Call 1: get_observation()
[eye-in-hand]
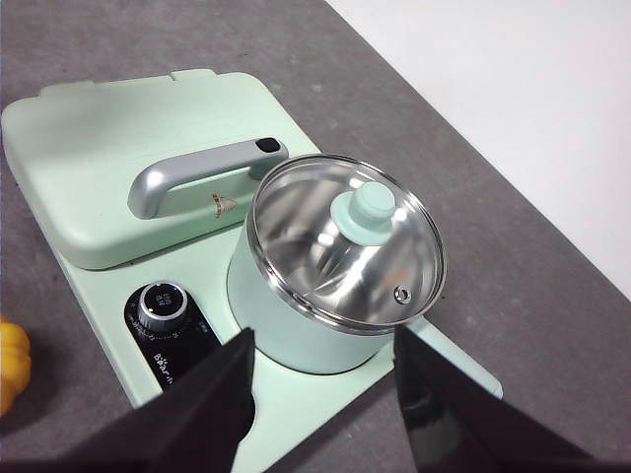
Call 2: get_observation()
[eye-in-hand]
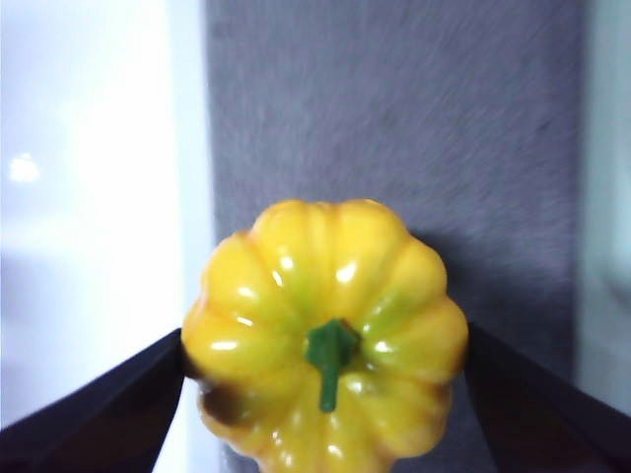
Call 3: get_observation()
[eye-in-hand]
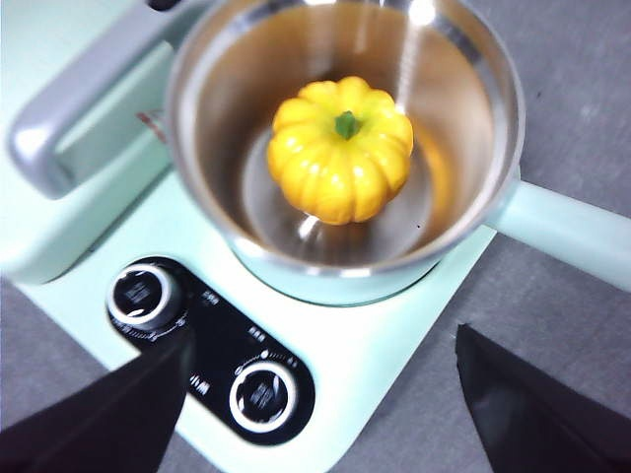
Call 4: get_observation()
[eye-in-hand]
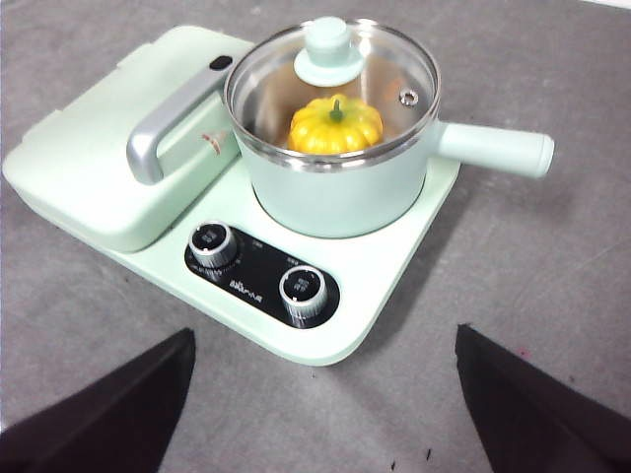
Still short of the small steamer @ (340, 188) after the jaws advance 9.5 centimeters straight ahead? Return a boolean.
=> True
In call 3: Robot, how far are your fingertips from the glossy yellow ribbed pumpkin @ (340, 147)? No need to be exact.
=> 13 centimeters.
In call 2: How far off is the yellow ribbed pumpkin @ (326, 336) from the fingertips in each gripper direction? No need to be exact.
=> 0 centimeters left, then 2 centimeters up, then 2 centimeters back.
